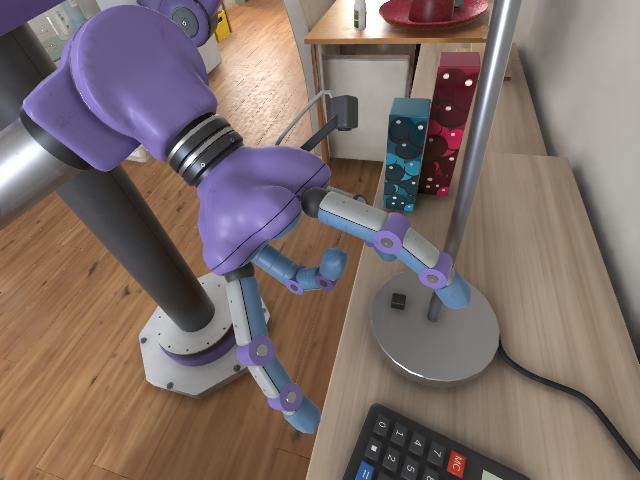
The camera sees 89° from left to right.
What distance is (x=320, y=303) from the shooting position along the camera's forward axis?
55.20 inches

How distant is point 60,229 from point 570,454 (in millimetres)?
2362

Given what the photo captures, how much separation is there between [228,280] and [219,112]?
2.749 meters

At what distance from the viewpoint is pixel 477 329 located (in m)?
0.356

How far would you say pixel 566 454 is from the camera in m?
0.294

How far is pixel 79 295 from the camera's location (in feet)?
5.095

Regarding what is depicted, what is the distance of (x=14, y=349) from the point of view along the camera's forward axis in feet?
4.571

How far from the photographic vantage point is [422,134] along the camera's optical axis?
0.413 meters

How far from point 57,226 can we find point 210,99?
2203mm

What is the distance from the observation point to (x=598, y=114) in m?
0.518

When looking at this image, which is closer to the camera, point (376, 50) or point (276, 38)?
point (376, 50)

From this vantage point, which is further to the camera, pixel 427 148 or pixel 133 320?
pixel 133 320

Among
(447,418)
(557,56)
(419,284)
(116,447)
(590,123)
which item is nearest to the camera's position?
(447,418)

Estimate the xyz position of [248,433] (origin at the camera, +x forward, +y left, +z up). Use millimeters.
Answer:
(1099, 241, -653)

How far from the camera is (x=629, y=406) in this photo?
31.4 centimetres

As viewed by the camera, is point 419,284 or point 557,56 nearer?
point 419,284

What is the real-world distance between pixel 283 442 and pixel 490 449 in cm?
94.5

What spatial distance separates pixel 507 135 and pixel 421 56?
0.486m

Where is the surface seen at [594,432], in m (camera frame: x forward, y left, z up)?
(0.303, -0.256, -0.179)

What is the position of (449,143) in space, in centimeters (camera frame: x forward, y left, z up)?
(46.0, -18.3, 13.6)

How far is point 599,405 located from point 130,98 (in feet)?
1.598

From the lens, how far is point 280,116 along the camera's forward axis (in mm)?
2524

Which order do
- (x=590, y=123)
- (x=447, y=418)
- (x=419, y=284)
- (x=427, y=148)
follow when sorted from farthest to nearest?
(x=590, y=123), (x=427, y=148), (x=419, y=284), (x=447, y=418)
